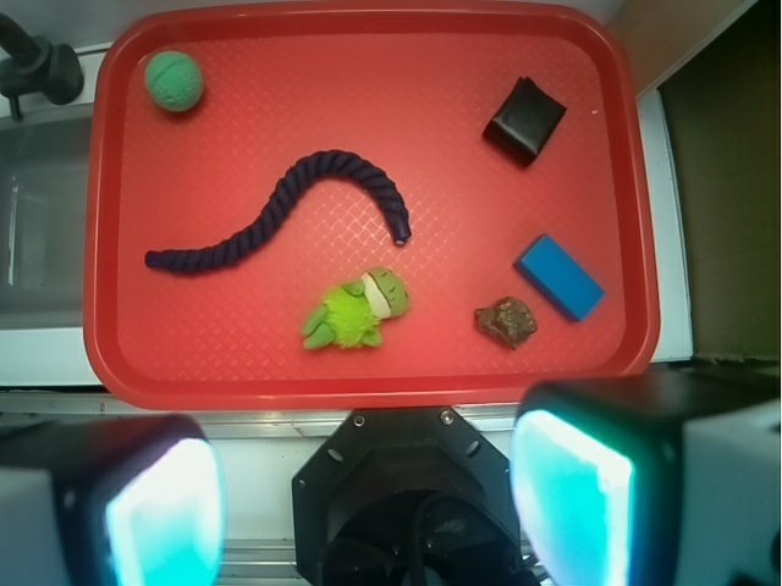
**In Hebrew reading order, which of the green ball or the green plush toy would be read first?
A: the green plush toy
B: the green ball**
A

**Shove the green plush toy away from the green ball: does it go right or left in this picture?
A: right
B: left**
A

